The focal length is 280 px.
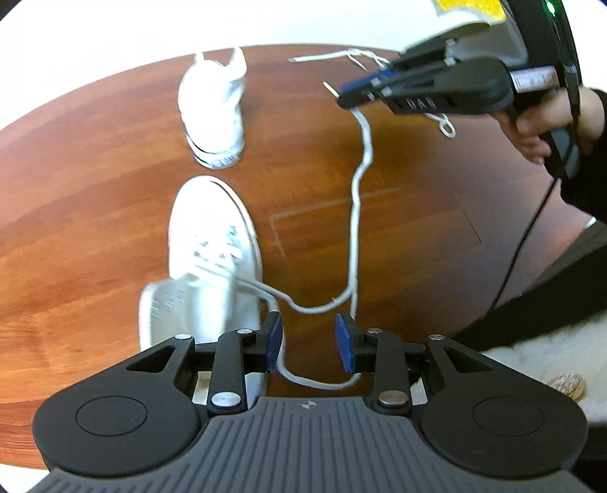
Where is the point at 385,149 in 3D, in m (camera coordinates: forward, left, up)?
(0.428, -0.120, 0.162)

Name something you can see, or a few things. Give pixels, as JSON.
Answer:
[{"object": "lace", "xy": [357, 212]}]

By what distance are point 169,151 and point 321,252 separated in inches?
10.11

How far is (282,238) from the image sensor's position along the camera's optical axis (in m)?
0.322

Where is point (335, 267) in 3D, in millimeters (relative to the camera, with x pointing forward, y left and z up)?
(319, -28, -20)

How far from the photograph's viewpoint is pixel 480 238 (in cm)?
38.8

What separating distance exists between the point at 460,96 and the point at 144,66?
63.1 centimetres

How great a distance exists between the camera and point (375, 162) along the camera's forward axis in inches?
16.08

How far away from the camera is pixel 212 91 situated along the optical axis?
0.843 ft

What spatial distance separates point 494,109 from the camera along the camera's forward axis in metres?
0.116

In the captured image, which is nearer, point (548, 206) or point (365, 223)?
point (365, 223)

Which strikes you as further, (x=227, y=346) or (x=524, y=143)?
(x=524, y=143)

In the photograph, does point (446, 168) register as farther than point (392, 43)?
No

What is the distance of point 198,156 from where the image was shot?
33.4 centimetres

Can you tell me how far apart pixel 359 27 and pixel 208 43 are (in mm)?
390

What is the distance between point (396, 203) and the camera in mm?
380

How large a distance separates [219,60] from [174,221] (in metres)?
0.431

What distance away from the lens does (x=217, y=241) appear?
241mm
